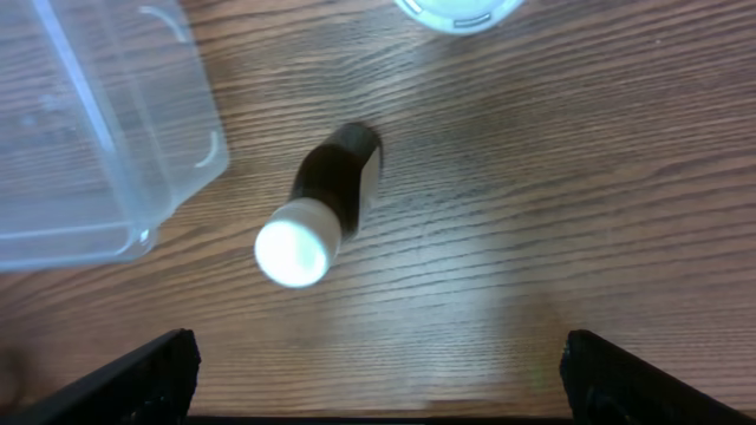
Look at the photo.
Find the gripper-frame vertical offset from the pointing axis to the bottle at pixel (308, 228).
0.007 metres up

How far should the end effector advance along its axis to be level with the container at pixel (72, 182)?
0.203 metres

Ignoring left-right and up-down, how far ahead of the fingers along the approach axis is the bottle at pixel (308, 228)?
0.054 metres

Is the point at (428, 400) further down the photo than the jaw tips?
yes

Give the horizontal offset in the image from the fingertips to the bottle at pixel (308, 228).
0.024 metres left

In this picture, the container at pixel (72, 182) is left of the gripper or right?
left

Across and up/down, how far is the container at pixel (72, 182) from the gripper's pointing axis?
0.235 metres left, then 0.030 metres down

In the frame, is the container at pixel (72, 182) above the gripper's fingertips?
yes

